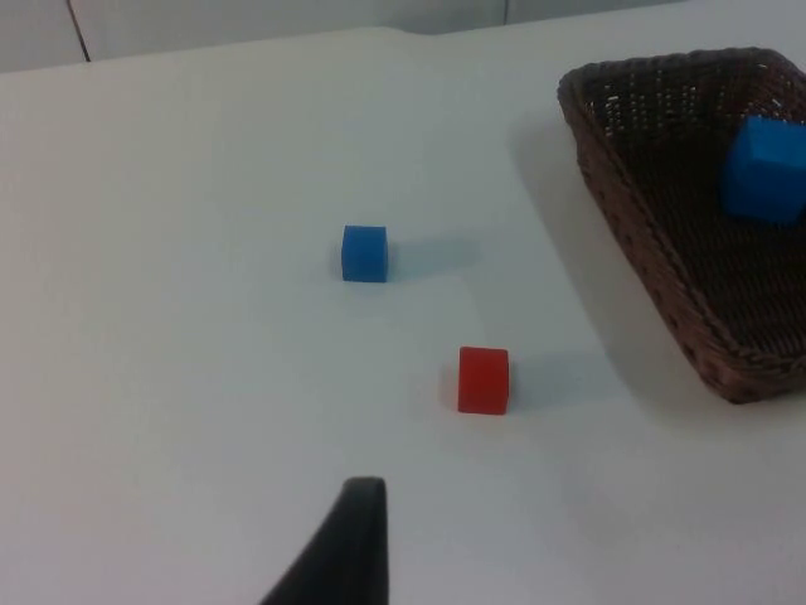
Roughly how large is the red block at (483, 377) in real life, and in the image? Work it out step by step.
Physical span ≈ 3.9 cm
Edges: (483, 348), (483, 414)
Apparent span = 414 - 348 = 66 px
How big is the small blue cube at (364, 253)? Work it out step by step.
Physical span ≈ 3.8 cm
Edges: (364, 226), (364, 281)
Apparent span = 281 - 226 = 55 px
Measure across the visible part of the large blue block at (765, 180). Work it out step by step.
Physical span ≈ 6.9 cm
Edges: (759, 218), (775, 120)
Apparent span = √((775 - 759)² + (218 - 120)²) = 99 px
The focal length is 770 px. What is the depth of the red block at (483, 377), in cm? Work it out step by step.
Depth = focal length × physical span / apparent span = 770 × 3.9 / 66 = 45.5 cm
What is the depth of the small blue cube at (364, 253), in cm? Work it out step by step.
Depth = focal length × physical span / apparent span = 770 × 3.8 / 55 = 53.2 cm
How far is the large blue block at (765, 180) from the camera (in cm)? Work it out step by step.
Depth = focal length × physical span / apparent span = 770 × 6.9 / 99 = 53.7 cm
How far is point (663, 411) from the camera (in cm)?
46.8
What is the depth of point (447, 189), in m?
0.60
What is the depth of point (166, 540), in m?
0.41
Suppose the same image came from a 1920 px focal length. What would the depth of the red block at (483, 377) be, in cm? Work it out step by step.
Depth = focal length × physical span / apparent span = 1920 × 3.9 / 66 = 113.5 cm
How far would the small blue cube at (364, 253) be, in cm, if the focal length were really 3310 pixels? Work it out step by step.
Depth = focal length × physical span / apparent span = 3310 × 3.8 / 55 = 228.7 cm
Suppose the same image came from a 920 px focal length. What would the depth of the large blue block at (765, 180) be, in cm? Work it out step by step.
Depth = focal length × physical span / apparent span = 920 × 6.9 / 99 = 64.1 cm
